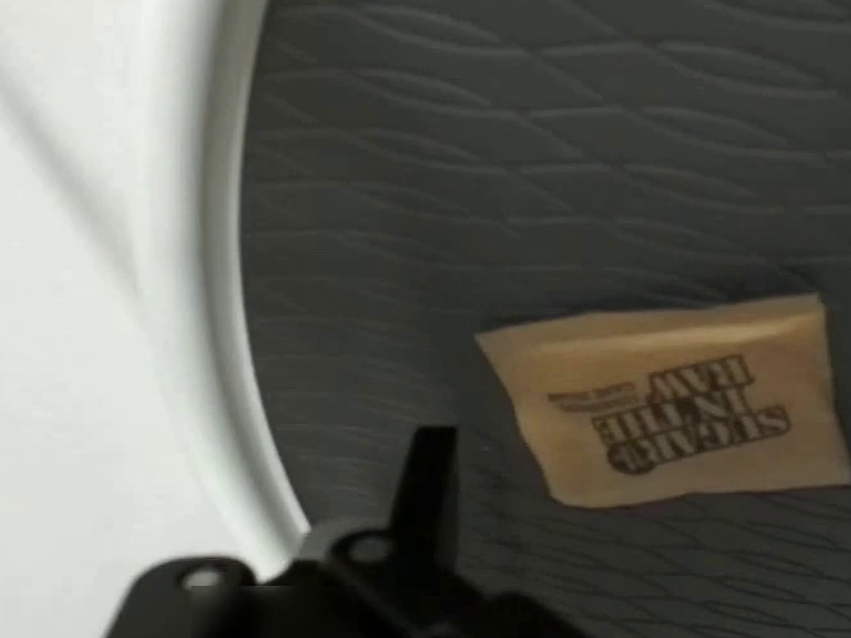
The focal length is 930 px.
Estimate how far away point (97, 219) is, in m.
0.191
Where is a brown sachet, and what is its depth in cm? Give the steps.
Pixel: (674, 406)
Opposite edges: (515, 418), (833, 387)
Size in the image = sqrt((833 - 515)^2 + (418 - 387)^2) = 320 px
Real size: about 6.2 cm
Depth = focal length * real size / size in the image = 930 * 6.2 / 320 = 18.0 cm
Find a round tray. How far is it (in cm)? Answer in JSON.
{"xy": [208, 223], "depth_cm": 15.7}
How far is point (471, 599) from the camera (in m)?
0.100
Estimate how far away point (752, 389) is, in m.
0.174
